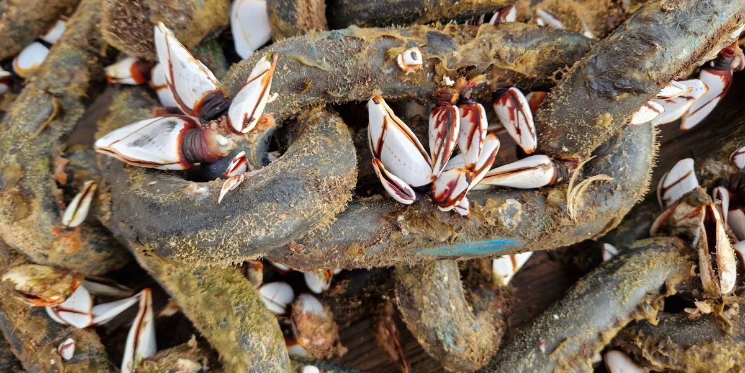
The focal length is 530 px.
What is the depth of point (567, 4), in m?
0.230
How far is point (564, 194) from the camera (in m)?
0.206
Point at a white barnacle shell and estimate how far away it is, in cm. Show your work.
Position in the image: (149, 142)
Opposite edges: (94, 148), (198, 127)
Span in pixels = sqrt((198 - 94)^2 + (148 - 127)^2) = 106 px
Real span ≈ 3.6 cm
Distance from the camera = focal length * real span / span in pixels = 530 * 3.6 / 106 = 18.0 cm
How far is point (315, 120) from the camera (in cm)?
19.6
